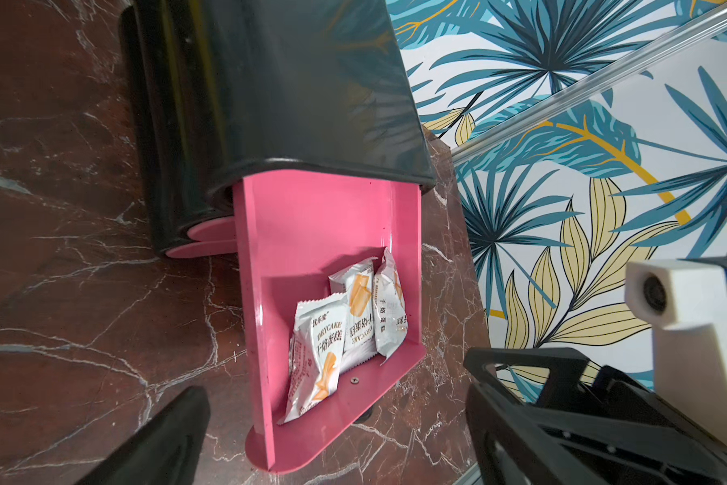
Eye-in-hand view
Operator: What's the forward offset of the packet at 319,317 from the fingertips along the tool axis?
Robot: 7.1 cm
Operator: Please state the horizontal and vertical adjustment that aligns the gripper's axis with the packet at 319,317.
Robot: 1.0 cm to the left / 3.0 cm down
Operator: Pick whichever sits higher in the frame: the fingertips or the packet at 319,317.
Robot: the packet at 319,317
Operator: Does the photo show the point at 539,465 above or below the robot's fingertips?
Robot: below
